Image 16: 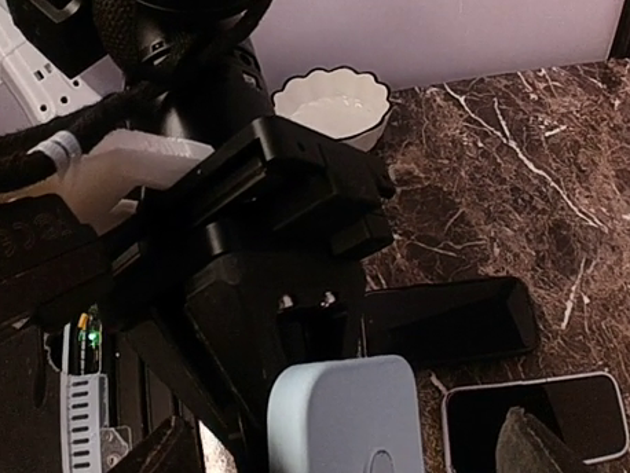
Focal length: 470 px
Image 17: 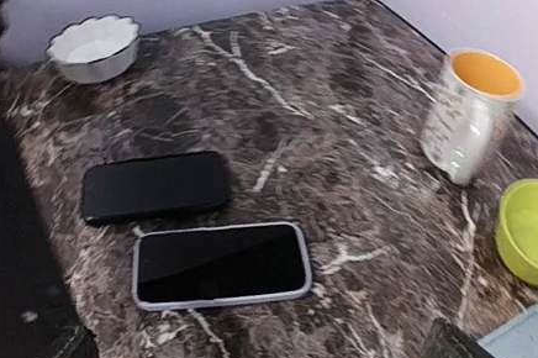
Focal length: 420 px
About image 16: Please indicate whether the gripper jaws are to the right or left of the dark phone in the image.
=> left
